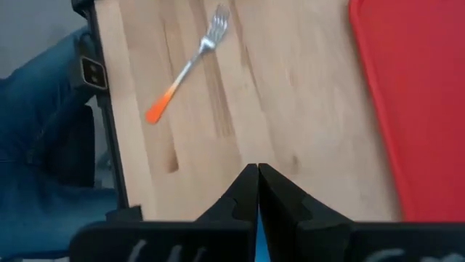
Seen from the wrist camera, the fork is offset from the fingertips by 4.6 centimetres to the left.
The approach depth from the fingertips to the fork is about 28.9 centimetres.
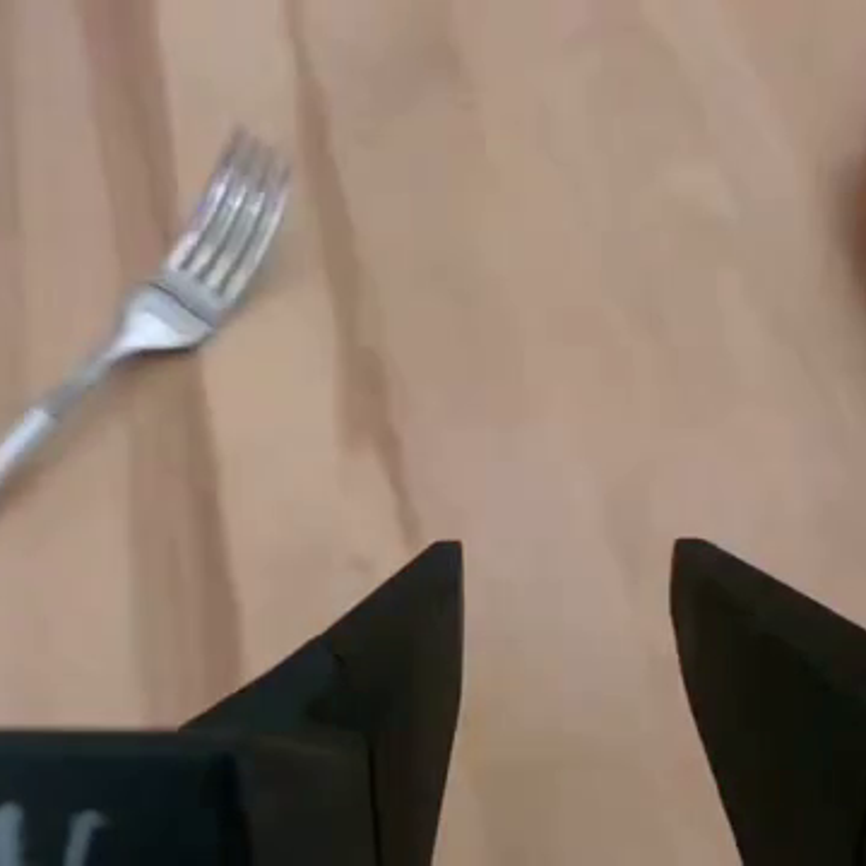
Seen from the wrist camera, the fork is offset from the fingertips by 10.0 centimetres to the left.
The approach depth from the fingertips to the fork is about 12.4 centimetres.
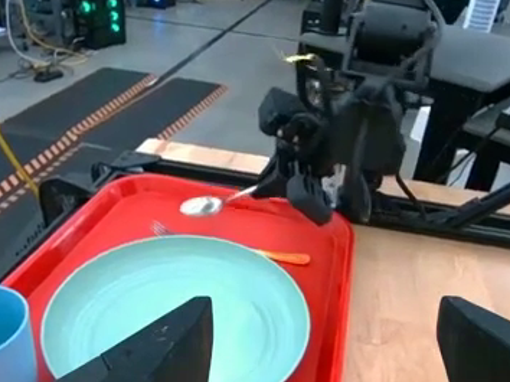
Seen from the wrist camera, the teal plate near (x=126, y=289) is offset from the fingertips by 18.0 centimetres to the left.
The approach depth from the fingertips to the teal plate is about 35.2 centimetres.
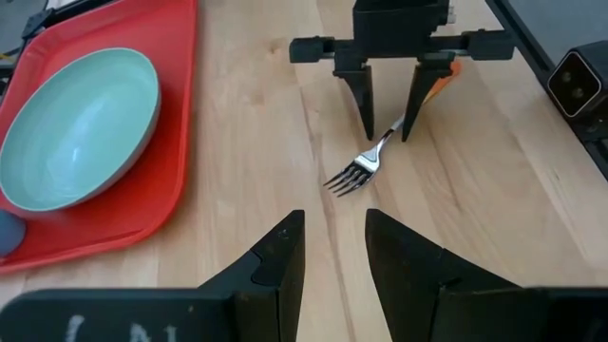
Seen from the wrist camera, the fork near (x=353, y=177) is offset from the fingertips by 3.5 centimetres to the right.
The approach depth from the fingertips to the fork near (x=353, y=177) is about 18.7 centimetres.
